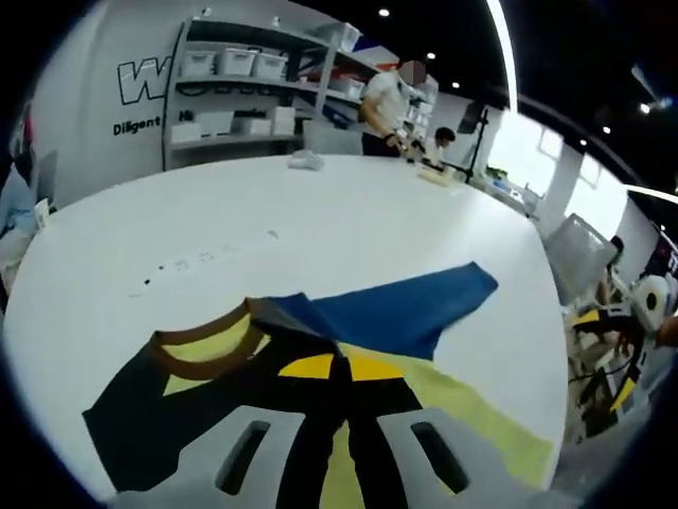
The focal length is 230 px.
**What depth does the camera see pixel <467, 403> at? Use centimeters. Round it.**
18 centimeters

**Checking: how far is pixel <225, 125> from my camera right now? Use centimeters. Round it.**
165 centimeters

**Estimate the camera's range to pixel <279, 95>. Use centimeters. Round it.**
214 centimeters

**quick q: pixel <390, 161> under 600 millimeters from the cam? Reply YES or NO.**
NO

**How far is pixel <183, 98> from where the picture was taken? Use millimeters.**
1365 millimeters

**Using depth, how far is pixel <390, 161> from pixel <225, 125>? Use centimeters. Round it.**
157 centimeters

